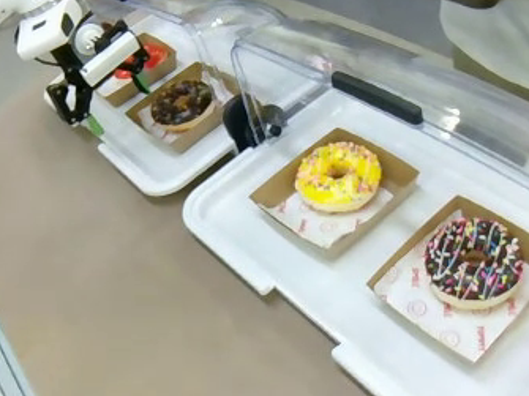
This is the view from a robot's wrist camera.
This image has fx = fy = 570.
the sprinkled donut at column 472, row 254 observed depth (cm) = 49.9
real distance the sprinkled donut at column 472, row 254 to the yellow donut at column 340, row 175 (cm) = 18.8
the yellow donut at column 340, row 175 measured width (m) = 0.090
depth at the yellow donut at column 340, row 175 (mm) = 625
